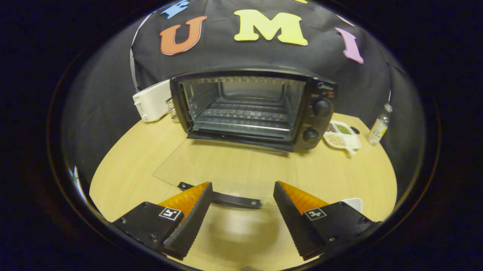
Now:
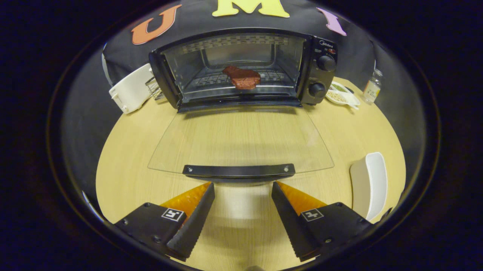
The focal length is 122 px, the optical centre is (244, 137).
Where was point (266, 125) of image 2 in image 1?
[255, 164]
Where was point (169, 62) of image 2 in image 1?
[186, 92]
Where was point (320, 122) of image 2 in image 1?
[310, 167]
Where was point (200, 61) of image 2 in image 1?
[216, 91]
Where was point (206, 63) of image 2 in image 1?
[222, 93]
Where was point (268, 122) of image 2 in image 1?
[259, 161]
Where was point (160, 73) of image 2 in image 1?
[176, 99]
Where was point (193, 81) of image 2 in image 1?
[206, 110]
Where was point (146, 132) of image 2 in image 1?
[158, 145]
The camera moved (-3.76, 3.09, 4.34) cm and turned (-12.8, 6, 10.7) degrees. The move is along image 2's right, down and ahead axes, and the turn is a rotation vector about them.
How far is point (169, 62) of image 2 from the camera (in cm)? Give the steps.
Same point in image 1: (186, 92)
Lens distortion: too large to triangulate
Estimated depth ≈ 15.7 cm
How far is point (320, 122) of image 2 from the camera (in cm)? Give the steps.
Same point in image 1: (310, 167)
Lens distortion: too large to triangulate
Estimated depth ≈ 22.4 cm
